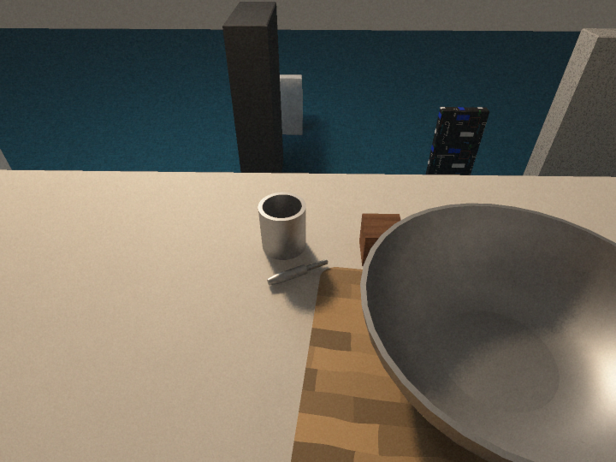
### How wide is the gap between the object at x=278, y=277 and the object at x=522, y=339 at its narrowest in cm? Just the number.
6

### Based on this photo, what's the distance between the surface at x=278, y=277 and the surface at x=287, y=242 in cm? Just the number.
3

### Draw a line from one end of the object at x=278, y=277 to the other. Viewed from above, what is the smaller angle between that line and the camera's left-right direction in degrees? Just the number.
26

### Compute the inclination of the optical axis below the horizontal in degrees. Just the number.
40

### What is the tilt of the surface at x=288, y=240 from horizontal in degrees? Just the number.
89

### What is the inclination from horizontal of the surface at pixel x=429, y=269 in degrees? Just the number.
44

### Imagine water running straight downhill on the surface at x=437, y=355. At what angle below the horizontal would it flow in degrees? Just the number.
6

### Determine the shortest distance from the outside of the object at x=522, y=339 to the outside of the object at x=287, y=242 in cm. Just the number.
7

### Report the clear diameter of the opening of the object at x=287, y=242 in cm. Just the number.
3

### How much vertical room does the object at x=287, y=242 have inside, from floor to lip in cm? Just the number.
4

